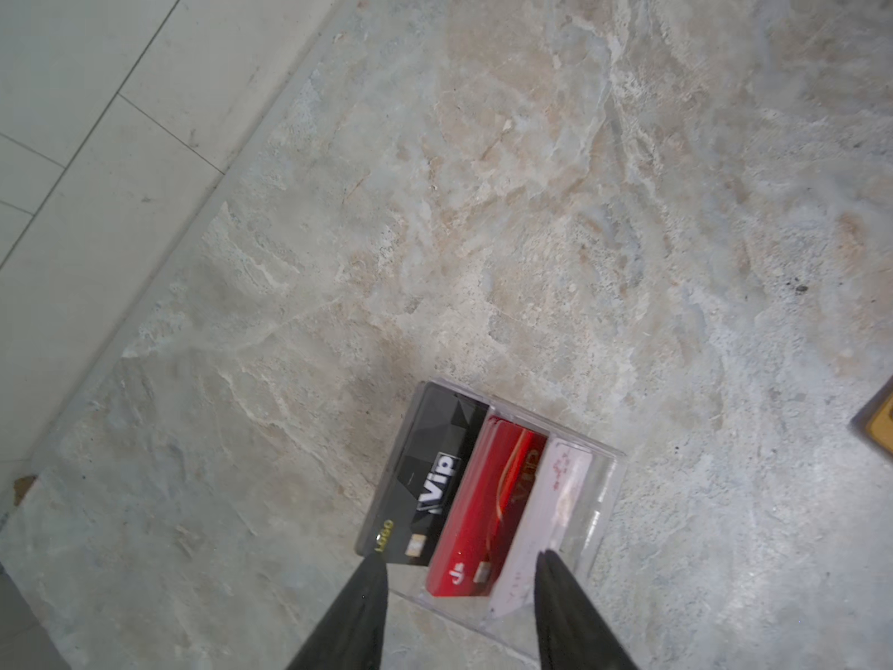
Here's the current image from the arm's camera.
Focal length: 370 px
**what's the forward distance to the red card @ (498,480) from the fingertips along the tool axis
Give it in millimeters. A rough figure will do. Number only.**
84

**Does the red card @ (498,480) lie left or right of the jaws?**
right

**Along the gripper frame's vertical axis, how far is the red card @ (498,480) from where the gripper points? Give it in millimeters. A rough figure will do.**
52 down

